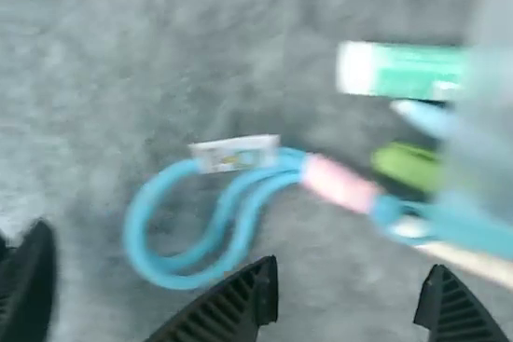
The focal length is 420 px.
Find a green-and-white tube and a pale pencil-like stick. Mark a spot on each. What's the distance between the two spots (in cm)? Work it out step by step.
Green-and-white tube: pixel (401, 69), depth ≈ 16.7 cm
Pale pencil-like stick: pixel (504, 269), depth ≈ 17.0 cm
Offset in the image plane ≈ 9.0 cm
Depth offset = 17.0 − 16.7 = 0.3 cm
Distance = √(offset in the image plane² + depth offset²) = √(9.0² + 0.3²) = 9.0 cm
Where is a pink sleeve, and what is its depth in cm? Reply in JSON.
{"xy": [337, 183], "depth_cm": 17.7}
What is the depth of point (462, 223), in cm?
16.2
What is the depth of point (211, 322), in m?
0.100
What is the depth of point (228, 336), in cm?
9.7
